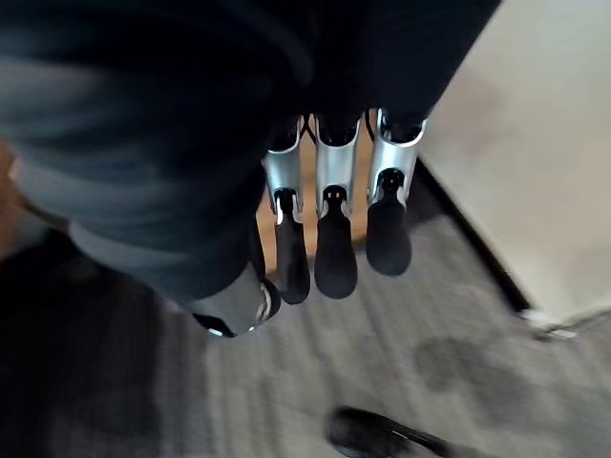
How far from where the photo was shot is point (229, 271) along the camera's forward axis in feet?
0.25

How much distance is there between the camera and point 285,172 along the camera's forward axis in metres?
0.13

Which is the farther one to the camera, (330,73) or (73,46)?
(330,73)

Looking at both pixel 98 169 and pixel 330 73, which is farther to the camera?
pixel 330 73

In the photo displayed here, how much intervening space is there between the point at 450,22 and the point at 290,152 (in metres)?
0.07

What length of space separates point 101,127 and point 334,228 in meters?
0.10

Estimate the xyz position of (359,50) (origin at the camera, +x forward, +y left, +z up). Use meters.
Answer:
(0.065, -0.015, 0.042)

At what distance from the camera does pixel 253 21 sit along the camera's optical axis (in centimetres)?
4.6

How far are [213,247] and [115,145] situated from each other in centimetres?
2.9

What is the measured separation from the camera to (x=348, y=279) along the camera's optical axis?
0.12 m

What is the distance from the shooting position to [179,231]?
0.200 feet

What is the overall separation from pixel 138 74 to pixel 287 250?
0.326 feet

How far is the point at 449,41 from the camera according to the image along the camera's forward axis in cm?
6.5

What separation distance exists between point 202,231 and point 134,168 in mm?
19

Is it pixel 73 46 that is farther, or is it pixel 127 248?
pixel 127 248

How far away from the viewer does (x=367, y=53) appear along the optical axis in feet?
0.22

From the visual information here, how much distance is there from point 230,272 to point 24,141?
4.7cm

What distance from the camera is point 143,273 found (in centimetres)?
6.7

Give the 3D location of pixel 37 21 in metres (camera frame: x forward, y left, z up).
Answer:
(0.034, 0.029, 0.026)

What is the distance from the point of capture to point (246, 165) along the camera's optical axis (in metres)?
0.06

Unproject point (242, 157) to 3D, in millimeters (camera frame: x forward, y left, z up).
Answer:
(61, 10, 17)
